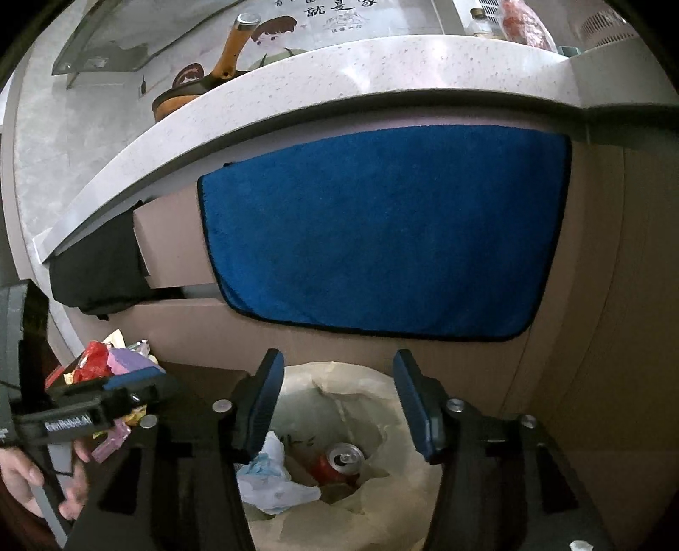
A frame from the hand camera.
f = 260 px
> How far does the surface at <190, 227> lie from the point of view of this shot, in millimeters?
271 mm
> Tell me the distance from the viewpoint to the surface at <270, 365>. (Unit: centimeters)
9.7 cm
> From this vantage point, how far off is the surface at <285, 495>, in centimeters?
15.7 cm
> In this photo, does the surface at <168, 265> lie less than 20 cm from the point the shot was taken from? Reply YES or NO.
NO
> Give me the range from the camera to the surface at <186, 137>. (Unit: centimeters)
19.5 cm
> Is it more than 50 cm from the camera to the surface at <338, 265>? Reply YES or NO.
NO
